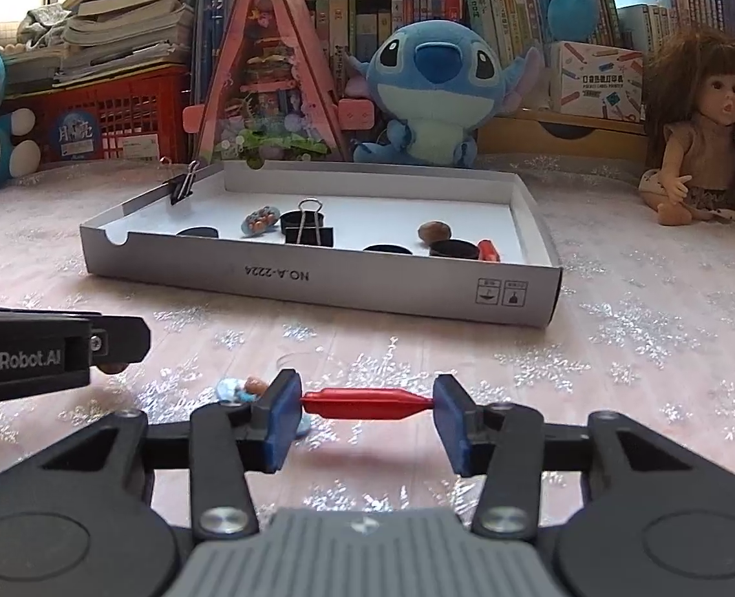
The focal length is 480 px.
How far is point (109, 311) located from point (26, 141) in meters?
0.514

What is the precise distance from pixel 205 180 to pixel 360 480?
372mm

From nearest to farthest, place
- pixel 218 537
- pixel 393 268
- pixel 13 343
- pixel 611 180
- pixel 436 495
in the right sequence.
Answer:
pixel 218 537 < pixel 13 343 < pixel 436 495 < pixel 393 268 < pixel 611 180

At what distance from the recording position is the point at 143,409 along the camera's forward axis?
18.7 centimetres

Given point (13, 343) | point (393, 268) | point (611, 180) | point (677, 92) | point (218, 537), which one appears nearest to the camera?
point (218, 537)

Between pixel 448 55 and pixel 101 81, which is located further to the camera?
pixel 101 81

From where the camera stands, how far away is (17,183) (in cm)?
54.8

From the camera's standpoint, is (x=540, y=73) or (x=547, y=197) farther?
(x=540, y=73)

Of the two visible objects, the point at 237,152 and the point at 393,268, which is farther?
the point at 237,152

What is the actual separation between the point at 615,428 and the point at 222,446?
72 millimetres

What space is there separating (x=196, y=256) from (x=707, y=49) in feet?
1.800

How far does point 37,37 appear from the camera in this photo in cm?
55.6

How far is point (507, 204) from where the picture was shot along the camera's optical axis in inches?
17.47

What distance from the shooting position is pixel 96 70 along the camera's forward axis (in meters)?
0.532

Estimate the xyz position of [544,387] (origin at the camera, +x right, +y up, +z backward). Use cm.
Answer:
(8.1, -4.1, -20.8)

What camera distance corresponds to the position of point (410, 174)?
0.454 metres

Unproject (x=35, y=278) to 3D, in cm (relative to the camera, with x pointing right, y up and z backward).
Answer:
(-23.8, 1.0, -28.7)

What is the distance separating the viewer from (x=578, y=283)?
0.994ft

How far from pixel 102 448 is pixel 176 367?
0.477 ft

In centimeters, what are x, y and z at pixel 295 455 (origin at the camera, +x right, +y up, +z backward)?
(-2.6, -5.8, -16.9)

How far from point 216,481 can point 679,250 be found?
0.422 m

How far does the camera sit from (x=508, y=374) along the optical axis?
218 mm

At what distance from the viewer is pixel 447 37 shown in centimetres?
43.7
